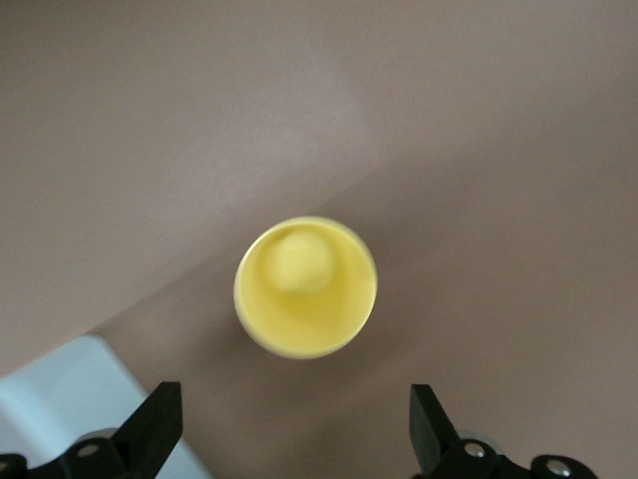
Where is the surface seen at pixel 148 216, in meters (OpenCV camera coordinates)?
(-0.124, -0.020, 0.273)

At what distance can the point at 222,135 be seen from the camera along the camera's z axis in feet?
0.893

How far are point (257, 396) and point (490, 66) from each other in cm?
30.8

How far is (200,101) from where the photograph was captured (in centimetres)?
26.8

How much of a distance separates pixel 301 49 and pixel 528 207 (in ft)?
0.693

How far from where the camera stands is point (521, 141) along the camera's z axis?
0.297m

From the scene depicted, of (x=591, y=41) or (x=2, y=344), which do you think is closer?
(x=2, y=344)

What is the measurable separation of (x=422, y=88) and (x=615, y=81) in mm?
157

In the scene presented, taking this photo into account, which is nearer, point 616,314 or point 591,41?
point 591,41

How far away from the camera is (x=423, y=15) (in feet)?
0.910

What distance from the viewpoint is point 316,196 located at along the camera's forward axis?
0.285 meters

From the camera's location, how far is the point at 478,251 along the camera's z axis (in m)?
0.305

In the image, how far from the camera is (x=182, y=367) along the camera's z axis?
0.951 ft

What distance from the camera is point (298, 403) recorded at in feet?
0.998

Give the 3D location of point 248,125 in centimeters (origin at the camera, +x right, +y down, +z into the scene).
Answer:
(-5.2, -8.4, 27.3)

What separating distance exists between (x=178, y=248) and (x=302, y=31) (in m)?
0.177

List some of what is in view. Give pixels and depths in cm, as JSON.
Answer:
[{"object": "cup", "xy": [304, 287], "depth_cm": 29.0}]

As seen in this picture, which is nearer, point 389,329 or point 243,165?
point 243,165
